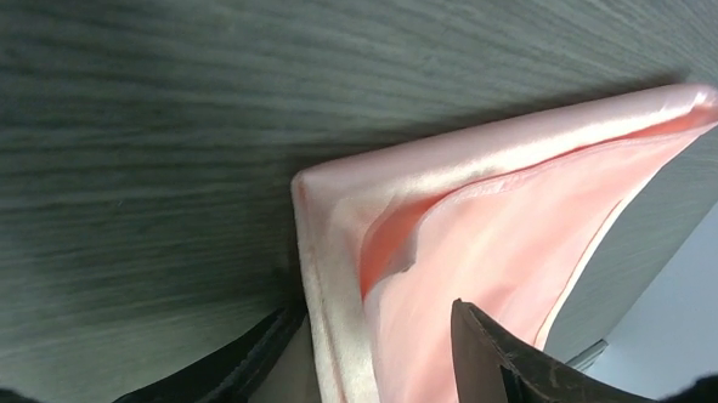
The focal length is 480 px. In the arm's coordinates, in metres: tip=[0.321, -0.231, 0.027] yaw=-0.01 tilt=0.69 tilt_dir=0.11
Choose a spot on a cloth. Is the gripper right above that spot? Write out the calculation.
Cloth: at (490, 216)
Spot straight below the gripper: (372, 301)
Error right in the image ≈ 0.064 m
Error up in the image ≈ -0.004 m
Image right, in the arm's axes = (cos(yaw), sin(yaw)) = (cos(-0.01), sin(-0.01)) = (1.000, -0.010)
Image up, in the arm's axes = (-sin(yaw), cos(yaw)) = (0.010, 1.000)
Move = error right × image right + error up × image up = 0.064 × (1.000, -0.010) + (-0.004) × (0.010, 1.000) = (0.064, -0.005) m
Target = tip + move = (0.321, -0.231) + (0.064, -0.005) = (0.385, -0.236) m
Distance to move = √(0.064² + (-0.005)²) = 0.064 m
Lined up (within 0.02 m)? 0.064 ≥ 0.02, so no
